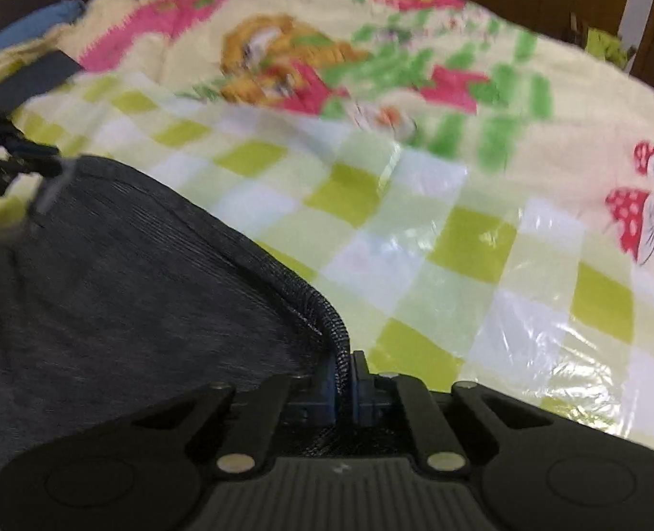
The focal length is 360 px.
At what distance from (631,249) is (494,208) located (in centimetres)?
13.7

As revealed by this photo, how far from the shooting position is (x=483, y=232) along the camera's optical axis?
0.825 feet

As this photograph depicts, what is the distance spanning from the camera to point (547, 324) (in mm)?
203

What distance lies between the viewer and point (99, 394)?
0.164 m

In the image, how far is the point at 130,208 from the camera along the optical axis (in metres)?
0.239

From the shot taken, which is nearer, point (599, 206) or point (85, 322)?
point (85, 322)

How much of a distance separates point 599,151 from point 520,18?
5.121 ft

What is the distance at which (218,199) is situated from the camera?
292 mm

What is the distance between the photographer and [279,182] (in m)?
0.303

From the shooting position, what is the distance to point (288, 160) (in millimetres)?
323

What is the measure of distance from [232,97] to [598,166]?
17.01 inches

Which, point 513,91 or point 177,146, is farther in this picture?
point 513,91

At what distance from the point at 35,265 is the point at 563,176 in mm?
488

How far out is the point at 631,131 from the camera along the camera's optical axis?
327 mm

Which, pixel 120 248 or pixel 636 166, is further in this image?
pixel 636 166

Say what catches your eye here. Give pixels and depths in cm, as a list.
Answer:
- glossy green-and-white checked sheet (442,259): 24.6 cm

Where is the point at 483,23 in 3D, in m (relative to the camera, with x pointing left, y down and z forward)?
(-0.295, -0.472, 0.528)

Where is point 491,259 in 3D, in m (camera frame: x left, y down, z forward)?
(-0.118, -0.005, 0.238)
